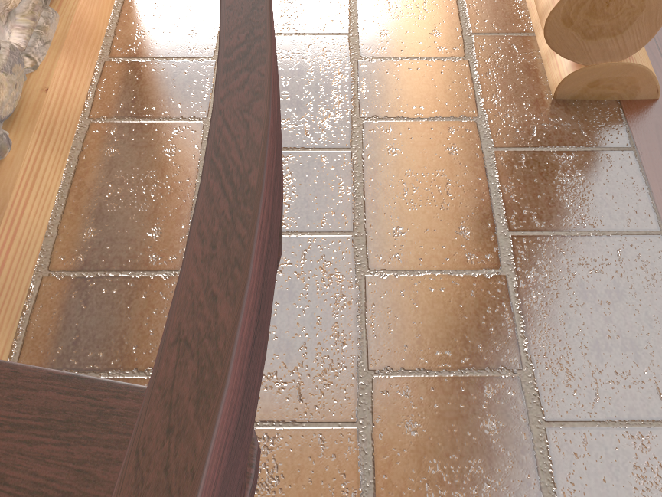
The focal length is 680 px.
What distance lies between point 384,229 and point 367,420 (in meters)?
0.53

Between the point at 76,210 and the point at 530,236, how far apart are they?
1.22 m

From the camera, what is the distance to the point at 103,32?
2253 mm

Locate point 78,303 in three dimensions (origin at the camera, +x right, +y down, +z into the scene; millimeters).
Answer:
(-625, 136, 1687)

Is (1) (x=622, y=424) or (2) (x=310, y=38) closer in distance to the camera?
(1) (x=622, y=424)

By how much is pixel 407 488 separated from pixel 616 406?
0.51 m

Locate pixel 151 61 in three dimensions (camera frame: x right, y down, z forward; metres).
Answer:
(-0.58, -0.60, 2.19)

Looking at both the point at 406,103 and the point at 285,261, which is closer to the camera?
the point at 285,261

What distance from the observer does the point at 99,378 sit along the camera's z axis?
0.66m

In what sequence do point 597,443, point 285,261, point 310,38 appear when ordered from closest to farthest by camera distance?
point 597,443 → point 285,261 → point 310,38

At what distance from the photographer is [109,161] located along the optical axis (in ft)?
6.39

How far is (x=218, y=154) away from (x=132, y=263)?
5.34 ft

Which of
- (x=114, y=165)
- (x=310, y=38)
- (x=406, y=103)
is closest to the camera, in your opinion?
(x=114, y=165)

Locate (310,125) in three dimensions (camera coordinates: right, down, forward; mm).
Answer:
(-62, -369, 2025)

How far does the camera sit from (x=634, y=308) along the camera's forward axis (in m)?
1.67

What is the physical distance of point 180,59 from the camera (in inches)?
86.4

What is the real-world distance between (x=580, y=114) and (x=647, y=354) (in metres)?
0.79

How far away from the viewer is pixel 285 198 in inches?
73.6

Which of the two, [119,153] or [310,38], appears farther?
[310,38]

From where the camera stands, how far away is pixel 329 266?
1.74m

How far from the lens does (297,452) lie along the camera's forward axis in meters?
1.48

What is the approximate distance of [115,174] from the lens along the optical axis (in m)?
1.92

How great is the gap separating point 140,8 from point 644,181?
5.67ft
